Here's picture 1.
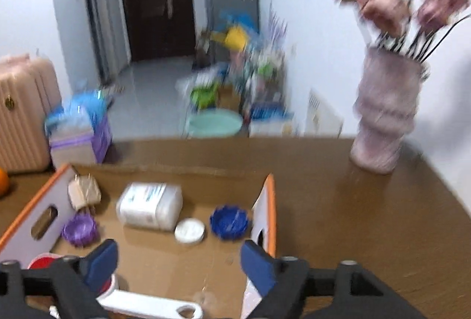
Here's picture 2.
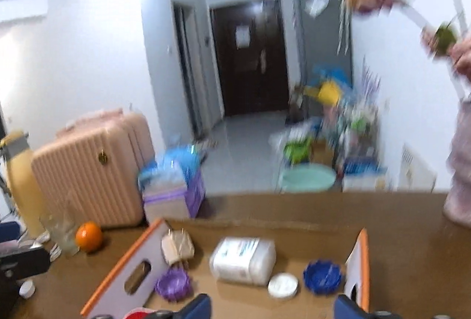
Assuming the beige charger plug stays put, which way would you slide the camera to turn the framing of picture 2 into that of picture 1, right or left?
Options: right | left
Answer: right
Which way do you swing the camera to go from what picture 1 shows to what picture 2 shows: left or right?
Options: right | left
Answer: left
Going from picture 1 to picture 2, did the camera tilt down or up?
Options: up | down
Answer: up
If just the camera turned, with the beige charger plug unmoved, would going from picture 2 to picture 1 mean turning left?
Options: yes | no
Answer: no
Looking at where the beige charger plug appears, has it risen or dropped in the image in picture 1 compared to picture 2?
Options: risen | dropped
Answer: risen
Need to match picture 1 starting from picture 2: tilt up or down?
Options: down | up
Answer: down
